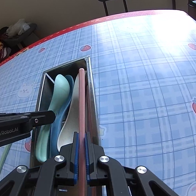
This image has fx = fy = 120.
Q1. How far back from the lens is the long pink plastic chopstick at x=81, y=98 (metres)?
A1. About 0.141 metres from the camera.

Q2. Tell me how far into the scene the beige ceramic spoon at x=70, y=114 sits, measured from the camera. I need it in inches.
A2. Approximately 7.0 inches.

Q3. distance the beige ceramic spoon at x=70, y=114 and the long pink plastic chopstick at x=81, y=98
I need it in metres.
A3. They're about 0.048 metres apart.

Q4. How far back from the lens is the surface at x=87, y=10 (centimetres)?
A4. Approximately 89.7 centimetres.

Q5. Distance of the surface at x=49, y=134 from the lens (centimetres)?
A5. Around 16.3 centimetres.

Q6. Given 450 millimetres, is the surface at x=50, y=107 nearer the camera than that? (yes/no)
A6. Yes

